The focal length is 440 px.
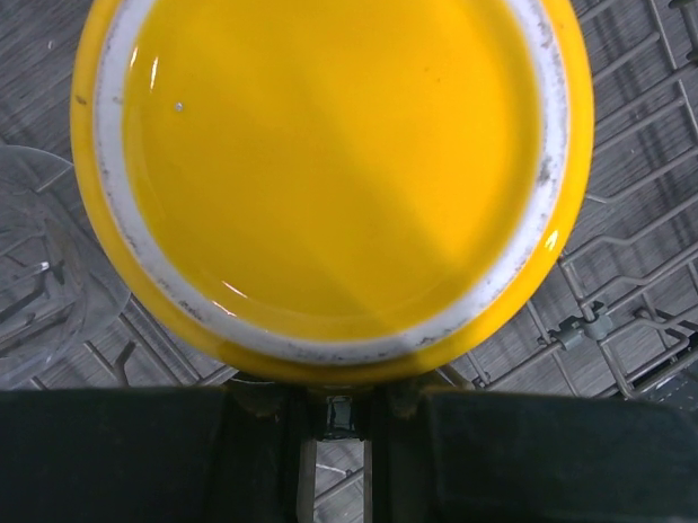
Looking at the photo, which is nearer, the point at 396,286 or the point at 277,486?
the point at 277,486

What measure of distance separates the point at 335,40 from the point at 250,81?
0.54 inches

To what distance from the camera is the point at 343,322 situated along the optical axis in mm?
68

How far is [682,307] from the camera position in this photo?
0.256 meters

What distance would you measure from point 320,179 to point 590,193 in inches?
9.19

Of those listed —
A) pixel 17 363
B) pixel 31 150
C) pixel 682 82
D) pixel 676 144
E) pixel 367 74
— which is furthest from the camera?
pixel 676 144

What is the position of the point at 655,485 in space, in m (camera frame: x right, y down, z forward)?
(0.021, 0.016, 0.030)

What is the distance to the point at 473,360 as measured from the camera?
0.737 feet

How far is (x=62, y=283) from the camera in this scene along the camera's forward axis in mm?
143

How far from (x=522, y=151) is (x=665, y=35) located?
21.9cm

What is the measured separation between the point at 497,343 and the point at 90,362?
0.227 m

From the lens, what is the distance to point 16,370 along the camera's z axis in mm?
129

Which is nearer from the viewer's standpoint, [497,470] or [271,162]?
[497,470]

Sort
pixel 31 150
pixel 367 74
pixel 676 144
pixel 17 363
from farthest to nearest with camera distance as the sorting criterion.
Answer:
pixel 676 144, pixel 31 150, pixel 17 363, pixel 367 74

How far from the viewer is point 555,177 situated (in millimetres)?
64

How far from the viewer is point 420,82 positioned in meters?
0.065

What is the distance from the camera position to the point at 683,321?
0.247 meters

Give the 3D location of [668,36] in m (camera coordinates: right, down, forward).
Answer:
(0.156, -0.110, 0.216)

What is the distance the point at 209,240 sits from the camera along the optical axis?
2.64 inches

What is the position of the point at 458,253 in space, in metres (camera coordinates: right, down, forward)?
(0.017, -0.001, 0.068)

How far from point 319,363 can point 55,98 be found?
0.203 m

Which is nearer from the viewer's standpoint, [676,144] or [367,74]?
[367,74]

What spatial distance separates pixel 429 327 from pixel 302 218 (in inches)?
1.00
